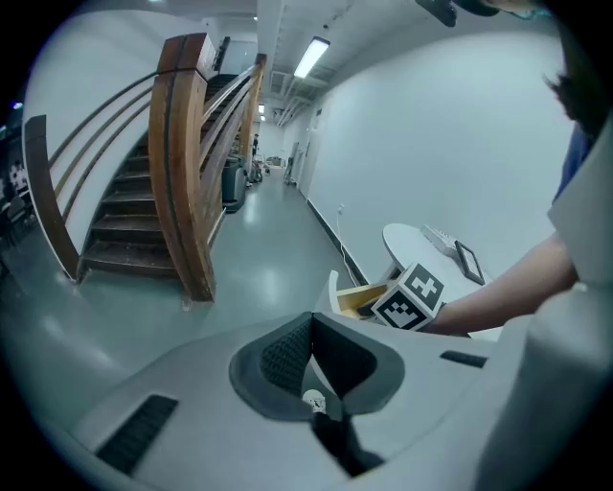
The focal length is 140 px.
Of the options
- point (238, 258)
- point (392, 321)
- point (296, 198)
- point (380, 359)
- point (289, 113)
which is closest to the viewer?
point (380, 359)

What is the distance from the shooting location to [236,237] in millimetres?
1406

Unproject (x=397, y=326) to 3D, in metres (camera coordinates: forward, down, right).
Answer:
(0.166, 0.115, 0.122)

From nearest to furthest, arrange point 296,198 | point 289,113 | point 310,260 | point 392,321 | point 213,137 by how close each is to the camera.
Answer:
point 392,321 < point 213,137 < point 310,260 < point 296,198 < point 289,113

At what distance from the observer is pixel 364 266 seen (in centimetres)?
124.8

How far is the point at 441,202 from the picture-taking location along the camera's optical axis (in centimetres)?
62.9

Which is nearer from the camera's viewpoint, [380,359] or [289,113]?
[380,359]

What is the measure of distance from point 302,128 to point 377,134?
3111 millimetres

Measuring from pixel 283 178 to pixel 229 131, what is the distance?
125.41 inches

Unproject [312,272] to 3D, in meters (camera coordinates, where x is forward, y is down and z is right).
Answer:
(1.274, 0.264, 0.027)

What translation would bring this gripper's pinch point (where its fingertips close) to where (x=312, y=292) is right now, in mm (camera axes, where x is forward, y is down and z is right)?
(991, 330, 16)

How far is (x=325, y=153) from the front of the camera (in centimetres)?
205.6

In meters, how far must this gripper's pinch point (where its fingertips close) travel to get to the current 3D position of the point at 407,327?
0.144

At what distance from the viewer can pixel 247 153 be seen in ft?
6.485

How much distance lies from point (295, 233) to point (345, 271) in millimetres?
752

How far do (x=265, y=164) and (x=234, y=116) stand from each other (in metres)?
3.100

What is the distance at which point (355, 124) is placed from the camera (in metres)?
1.321

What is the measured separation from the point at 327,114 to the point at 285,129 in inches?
86.79

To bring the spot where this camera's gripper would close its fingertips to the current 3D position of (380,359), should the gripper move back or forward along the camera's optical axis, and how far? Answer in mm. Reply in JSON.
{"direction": "back", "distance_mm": 60}

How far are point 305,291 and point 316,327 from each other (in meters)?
1.043

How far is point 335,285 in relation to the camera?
283mm

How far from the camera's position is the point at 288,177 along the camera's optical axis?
356.4 cm

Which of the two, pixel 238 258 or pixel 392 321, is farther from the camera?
pixel 238 258

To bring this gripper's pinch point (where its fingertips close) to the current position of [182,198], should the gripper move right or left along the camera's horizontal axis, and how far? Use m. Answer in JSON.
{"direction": "left", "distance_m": 0.493}

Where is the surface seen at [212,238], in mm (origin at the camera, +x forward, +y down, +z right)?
(1184, -46, -898)

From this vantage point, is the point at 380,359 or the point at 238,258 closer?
the point at 380,359

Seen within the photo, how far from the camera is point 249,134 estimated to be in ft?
5.917
